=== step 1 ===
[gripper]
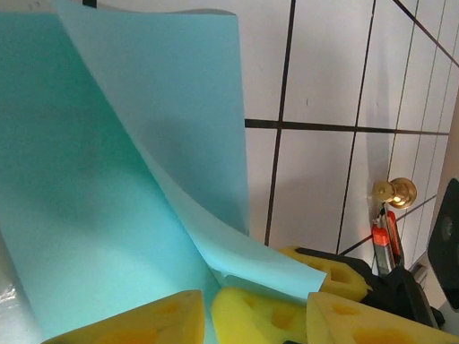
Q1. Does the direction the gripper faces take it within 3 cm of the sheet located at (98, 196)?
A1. no

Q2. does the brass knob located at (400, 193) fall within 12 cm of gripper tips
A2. no

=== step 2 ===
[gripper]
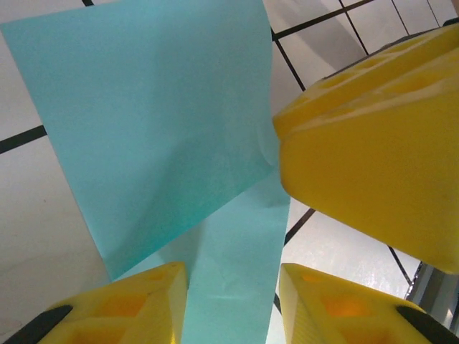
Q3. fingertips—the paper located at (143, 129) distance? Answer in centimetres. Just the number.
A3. 7.1

